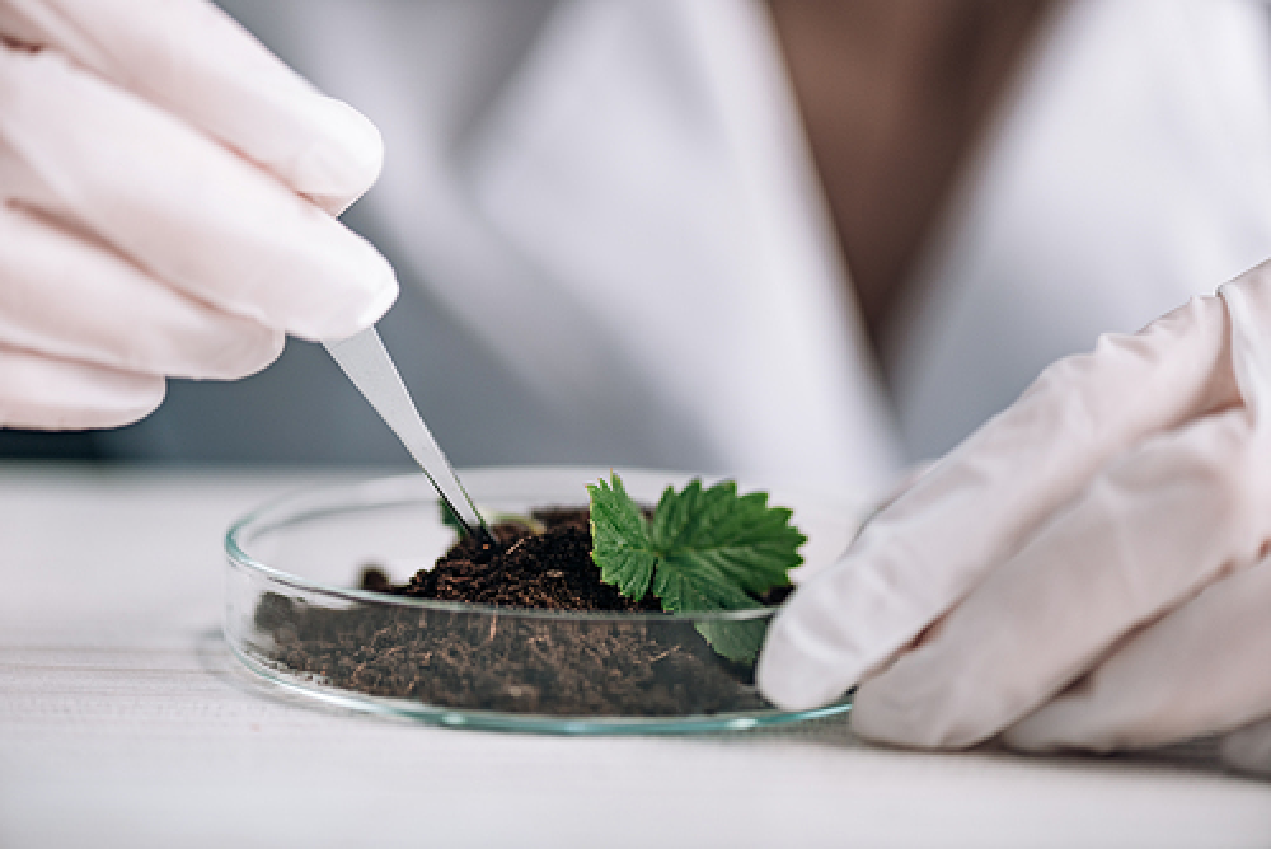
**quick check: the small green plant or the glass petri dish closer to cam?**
The glass petri dish

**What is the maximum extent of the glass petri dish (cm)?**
9.3 cm

